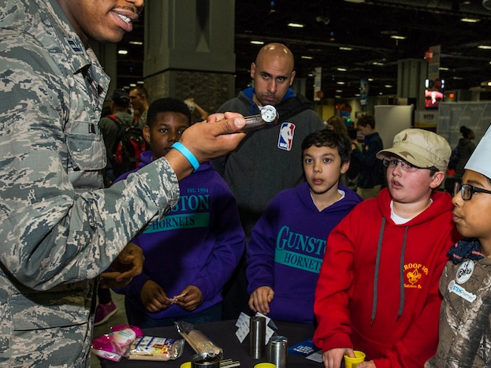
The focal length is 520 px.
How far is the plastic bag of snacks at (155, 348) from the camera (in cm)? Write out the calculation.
Edges: (129, 347), (183, 350)
Real size ≈ 19.1 cm
Size in the image = √((183 - 129)² + (350 - 347)²) = 54 px
Distance = focal length × real size / size in the image = 520 × 19.1 / 54 = 183.9 cm
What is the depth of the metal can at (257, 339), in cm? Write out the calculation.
Edges: (258, 314), (256, 359)
Real size ≈ 16.3 cm
Size in the image = √((258 - 256)² + (359 - 314)²) = 45 px
Distance = focal length × real size / size in the image = 520 × 16.3 / 45 = 188.4 cm
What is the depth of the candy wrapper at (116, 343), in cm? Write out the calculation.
Edges: (99, 357), (130, 325)
Real size ≈ 15.8 cm
Size in the image = √((130 - 99)² + (357 - 325)²) = 45 px
Distance = focal length × real size / size in the image = 520 × 15.8 / 45 = 182.6 cm
